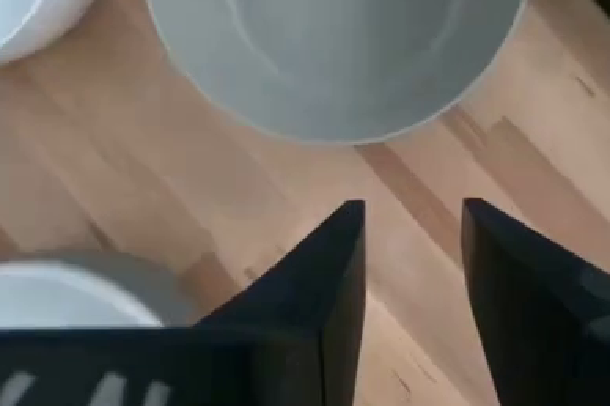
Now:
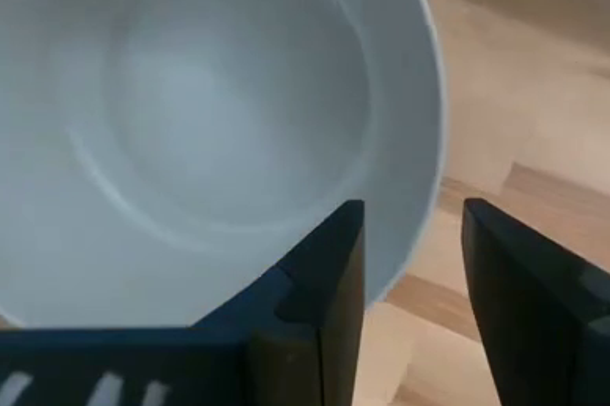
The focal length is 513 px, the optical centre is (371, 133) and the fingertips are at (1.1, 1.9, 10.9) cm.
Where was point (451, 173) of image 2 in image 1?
[463, 104]
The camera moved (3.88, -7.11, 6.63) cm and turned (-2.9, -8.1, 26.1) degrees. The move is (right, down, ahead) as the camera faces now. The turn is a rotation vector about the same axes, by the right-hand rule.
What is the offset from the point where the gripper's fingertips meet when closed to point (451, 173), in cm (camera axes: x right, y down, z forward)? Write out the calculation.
Same point in image 1: (463, 104)
Lens distortion: small
Without the rotation = (463, 104) rotated by (2.9, 8.1, -26.1) degrees = (509, 22)
Shift in y = 22 - 173 = -151 px
Pixels from centre = 22 - 133 = -111 px
Depth = (focal length * move down - pixels from centre * move ahead) / shift = (513 * (-7.11) - (-111) * 6.63) / (-151) = (-3647.43 - (-735.93)) / (-151) = -2911.5 / (-151) = 19.3 cm
Right of the camera = (x - centre x) * depth / focal length = (451 - 371) * 19.3 / 513 = 3.0 cm
Down from the camera = (y - centre y) * depth / focal length = (173 - 133) * 19.3 / 513 = 1.5 cm
From the fingertips = (right, down, depth) - fingertips = (3.0, 1.5, 19.3) - (1.1, 1.9, 10.9) = (1.9, -0.4, 8.4) cm
Would the fingertips close on that exact spot? no
